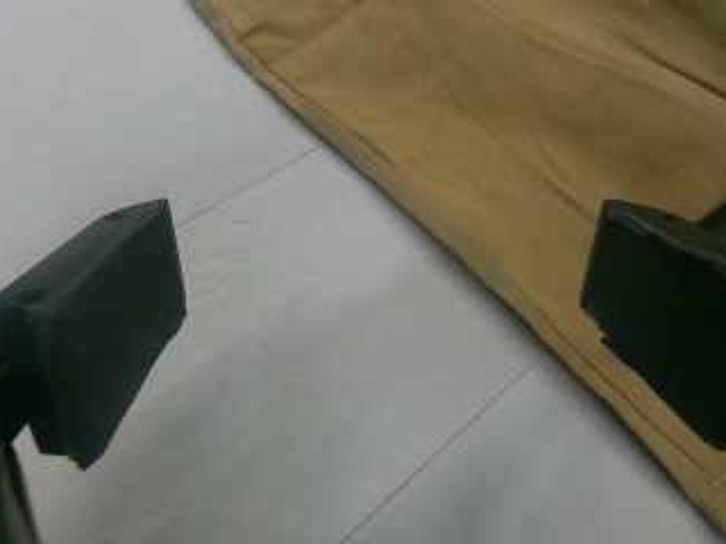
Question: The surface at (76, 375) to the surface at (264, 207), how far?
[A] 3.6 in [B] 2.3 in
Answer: [A]

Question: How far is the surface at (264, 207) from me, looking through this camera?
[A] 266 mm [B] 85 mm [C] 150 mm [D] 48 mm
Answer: [C]

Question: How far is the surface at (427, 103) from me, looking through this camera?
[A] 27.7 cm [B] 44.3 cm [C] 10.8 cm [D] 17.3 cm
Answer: [D]

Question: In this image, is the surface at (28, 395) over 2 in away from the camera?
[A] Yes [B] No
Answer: [A]

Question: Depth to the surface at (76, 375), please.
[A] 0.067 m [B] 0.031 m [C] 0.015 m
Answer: [A]

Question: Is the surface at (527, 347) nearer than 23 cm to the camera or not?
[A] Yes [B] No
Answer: [A]

